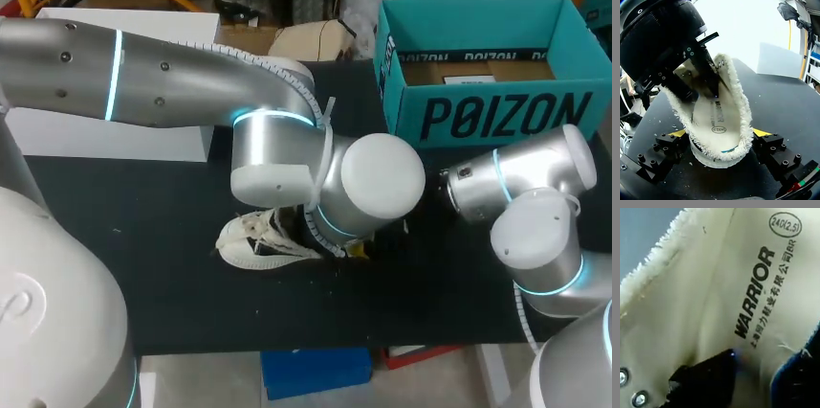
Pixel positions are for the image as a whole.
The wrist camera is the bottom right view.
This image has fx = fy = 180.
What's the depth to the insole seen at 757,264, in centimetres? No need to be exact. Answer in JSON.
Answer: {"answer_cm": 8}
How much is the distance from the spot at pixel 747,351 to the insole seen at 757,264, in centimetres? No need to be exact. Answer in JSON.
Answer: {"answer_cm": 5}
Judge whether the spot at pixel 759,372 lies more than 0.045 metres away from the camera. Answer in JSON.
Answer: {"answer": true}
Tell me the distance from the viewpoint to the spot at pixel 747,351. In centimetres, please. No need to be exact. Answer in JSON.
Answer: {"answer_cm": 9}
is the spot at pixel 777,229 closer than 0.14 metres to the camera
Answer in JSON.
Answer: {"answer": true}
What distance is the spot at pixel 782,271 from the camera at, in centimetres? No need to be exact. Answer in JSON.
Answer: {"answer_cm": 8}
